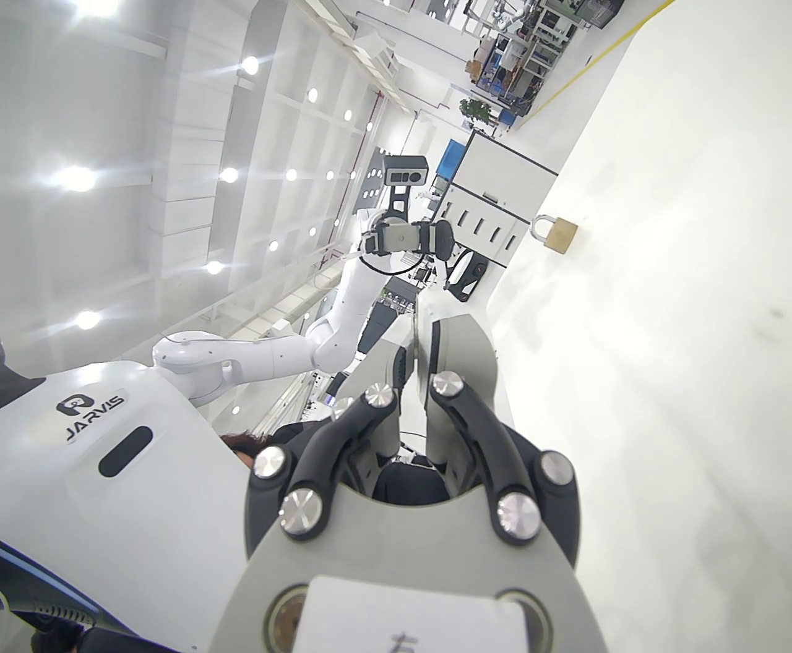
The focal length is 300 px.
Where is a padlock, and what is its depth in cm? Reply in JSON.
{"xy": [562, 232], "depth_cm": 41.9}
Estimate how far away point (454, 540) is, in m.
0.055
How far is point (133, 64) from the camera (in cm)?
223.6
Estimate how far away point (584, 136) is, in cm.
53.4
